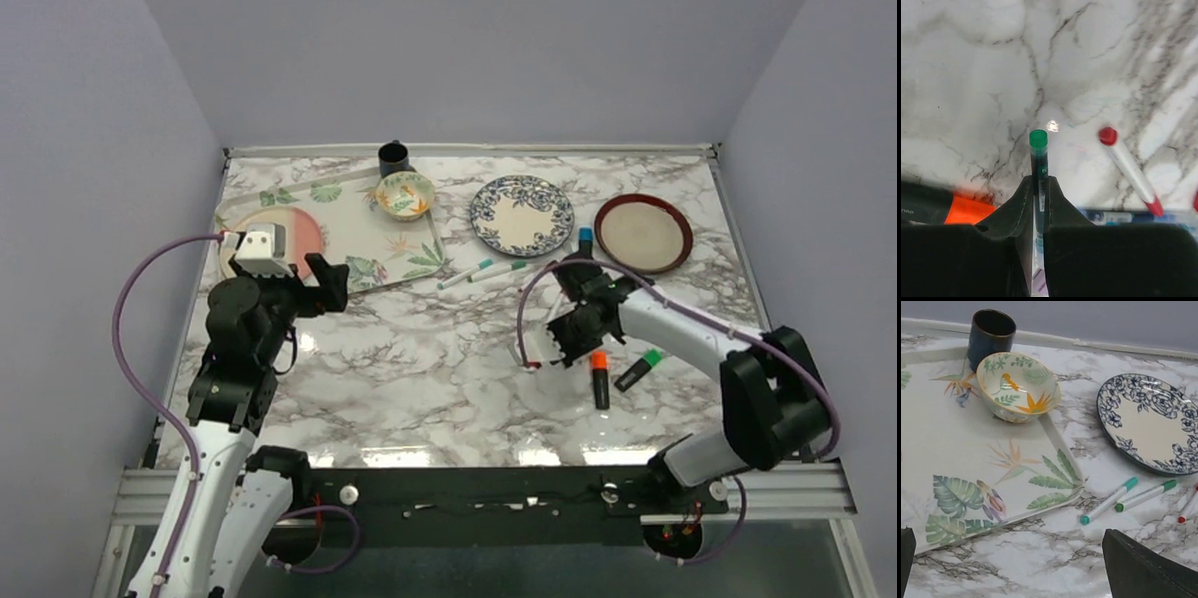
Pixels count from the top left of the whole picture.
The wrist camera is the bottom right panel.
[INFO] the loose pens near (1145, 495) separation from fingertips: 0.39 m
